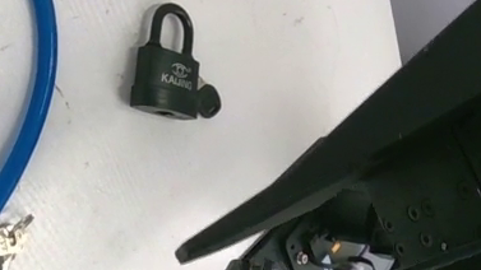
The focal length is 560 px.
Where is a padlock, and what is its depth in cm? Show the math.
Location: (167, 70)
Edge pixels: (153, 21), (171, 117)
Span in the image = √((171 − 153)² + (117 − 21)²) = 98 px
True span ≈ 7.6 cm
Distance from the camera = focal length × true span ÷ span in the image = 560 × 7.6 ÷ 98 = 43.4 cm
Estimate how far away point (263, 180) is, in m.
0.576
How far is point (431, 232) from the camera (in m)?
0.164
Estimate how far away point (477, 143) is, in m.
0.150
